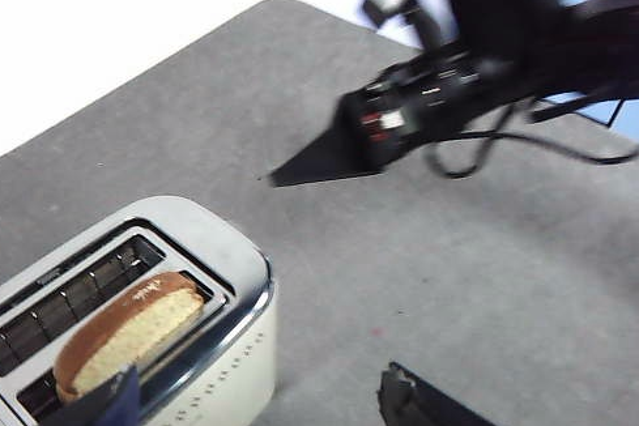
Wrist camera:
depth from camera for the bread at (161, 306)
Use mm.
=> Estimated at 375 millimeters.
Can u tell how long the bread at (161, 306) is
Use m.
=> Maybe 0.102 meters.
